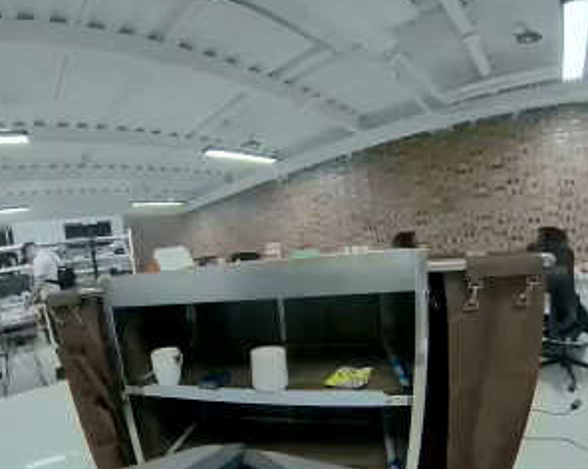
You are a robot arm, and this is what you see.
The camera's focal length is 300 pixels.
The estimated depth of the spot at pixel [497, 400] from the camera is 55 cm.
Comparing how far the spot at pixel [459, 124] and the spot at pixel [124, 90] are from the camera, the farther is the spot at pixel [459, 124].
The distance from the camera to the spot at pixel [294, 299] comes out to 103 cm.
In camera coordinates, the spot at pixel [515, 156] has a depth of 305 cm.
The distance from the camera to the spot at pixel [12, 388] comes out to 201 cm.
